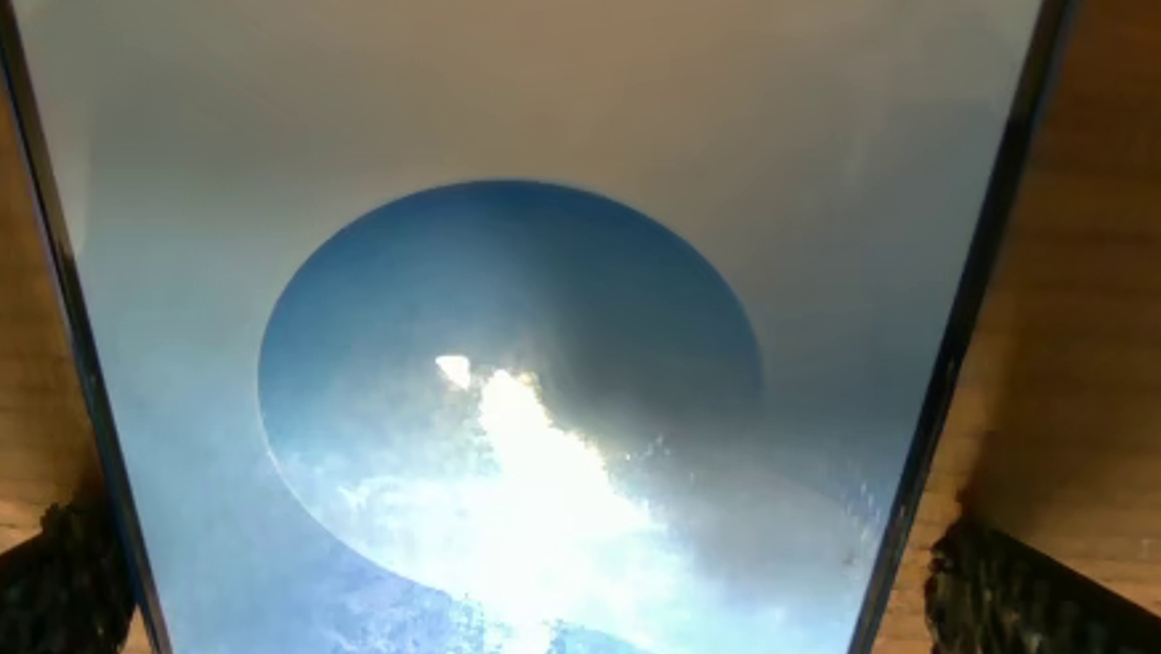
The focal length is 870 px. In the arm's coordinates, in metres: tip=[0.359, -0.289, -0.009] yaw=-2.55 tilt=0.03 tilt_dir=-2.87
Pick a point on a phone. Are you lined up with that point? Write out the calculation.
Phone: pixel (530, 86)
Going straight down, the gripper lands at: (518, 578)
Gap right in the image ≈ 0.001 m
Gap up in the image ≈ 0.057 m
Image right, in the arm's axes = (cos(yaw), sin(yaw)) = (cos(-2.55), sin(-2.55)) = (-0.830, -0.558)
Image up, in the arm's axes = (-sin(yaw), cos(yaw)) = (0.558, -0.830)
Move = gap right × image right + gap up × image up = 0.001 × (-0.830, -0.558) + 0.057 × (0.558, -0.830) = (0.031, -0.048) m
New position = tip + move = (0.359, -0.289) + (0.031, -0.048) = (0.390, -0.337) m
Length of the move = √(0.031² + (-0.048)²) = 0.057 m
Lined up (within 0.02 m)? 0.057 ≥ 0.02, so no
